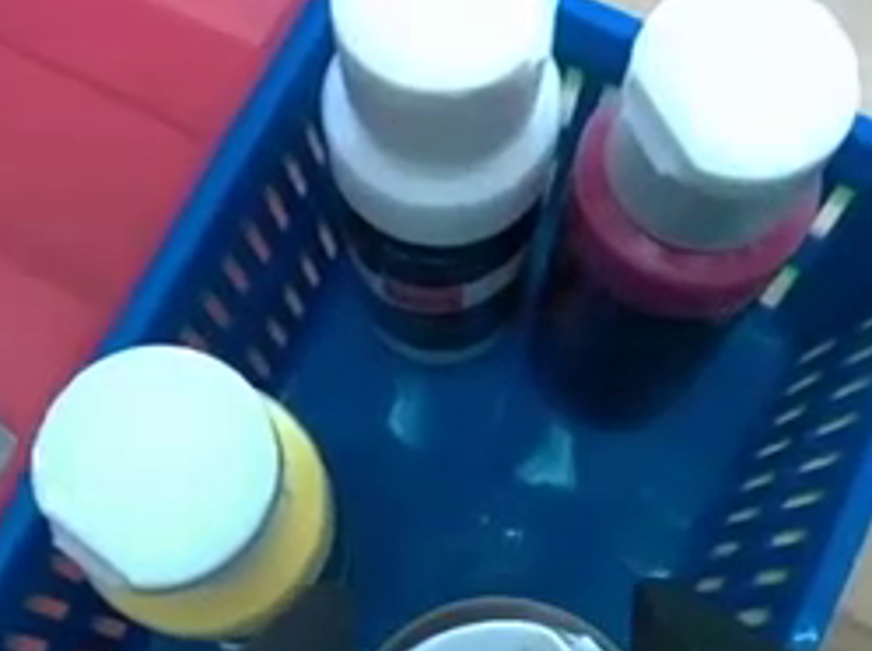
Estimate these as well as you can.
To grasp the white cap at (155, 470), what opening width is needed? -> 0.027 metres wide.
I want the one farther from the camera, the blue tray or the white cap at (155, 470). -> The blue tray is further.
